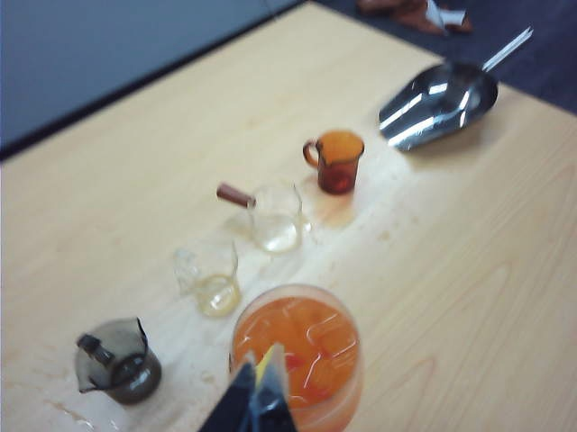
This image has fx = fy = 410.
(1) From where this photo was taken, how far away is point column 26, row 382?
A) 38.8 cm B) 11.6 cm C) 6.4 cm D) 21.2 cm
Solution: A
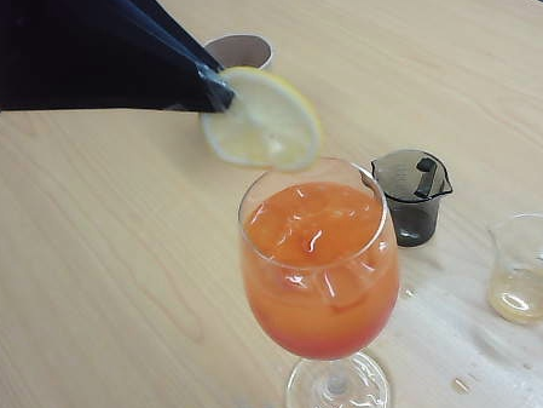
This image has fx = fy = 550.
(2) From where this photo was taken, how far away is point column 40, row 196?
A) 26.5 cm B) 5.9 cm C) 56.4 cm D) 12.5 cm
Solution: C
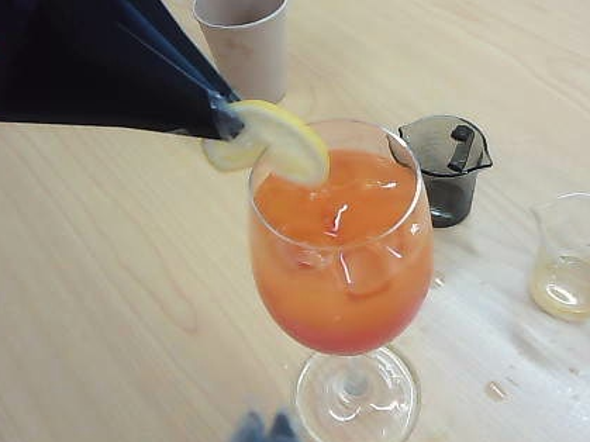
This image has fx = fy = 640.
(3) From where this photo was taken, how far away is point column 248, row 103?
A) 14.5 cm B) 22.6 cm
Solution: B
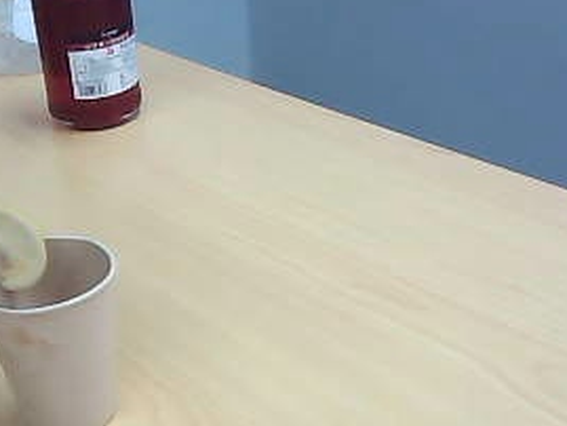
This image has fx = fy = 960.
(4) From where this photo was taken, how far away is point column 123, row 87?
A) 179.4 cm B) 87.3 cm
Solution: B
